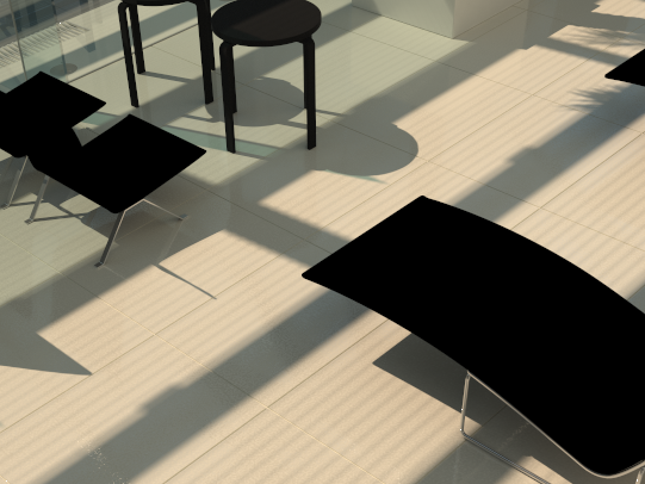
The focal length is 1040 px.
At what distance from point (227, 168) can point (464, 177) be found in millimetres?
1474

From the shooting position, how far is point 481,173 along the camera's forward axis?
6582mm

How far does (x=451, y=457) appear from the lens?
461 cm

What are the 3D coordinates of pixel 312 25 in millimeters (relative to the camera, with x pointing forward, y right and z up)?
(6520, -68, 1283)

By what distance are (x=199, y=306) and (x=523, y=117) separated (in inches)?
110

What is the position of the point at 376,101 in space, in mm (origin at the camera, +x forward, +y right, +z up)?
(7370, 357, 939)

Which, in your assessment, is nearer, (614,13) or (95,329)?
(95,329)

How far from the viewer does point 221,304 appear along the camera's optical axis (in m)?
5.54

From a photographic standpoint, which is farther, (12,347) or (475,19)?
(475,19)

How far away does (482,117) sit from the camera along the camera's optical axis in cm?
716

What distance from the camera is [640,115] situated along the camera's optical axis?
7.14 metres

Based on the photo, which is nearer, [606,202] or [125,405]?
[125,405]

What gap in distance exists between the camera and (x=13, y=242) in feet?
19.9

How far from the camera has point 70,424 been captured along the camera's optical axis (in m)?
4.79

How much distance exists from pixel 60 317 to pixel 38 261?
56 cm

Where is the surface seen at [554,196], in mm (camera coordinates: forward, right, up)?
(6358, 1364, 254)

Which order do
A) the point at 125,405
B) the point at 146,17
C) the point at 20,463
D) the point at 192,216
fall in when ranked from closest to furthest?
the point at 20,463, the point at 125,405, the point at 192,216, the point at 146,17

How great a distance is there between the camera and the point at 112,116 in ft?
23.9

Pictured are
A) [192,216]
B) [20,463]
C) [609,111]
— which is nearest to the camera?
[20,463]

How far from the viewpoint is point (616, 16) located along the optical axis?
840cm

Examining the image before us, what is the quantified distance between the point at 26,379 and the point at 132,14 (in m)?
3.38

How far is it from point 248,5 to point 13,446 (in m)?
3.35

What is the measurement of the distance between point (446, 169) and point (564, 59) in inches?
69.2
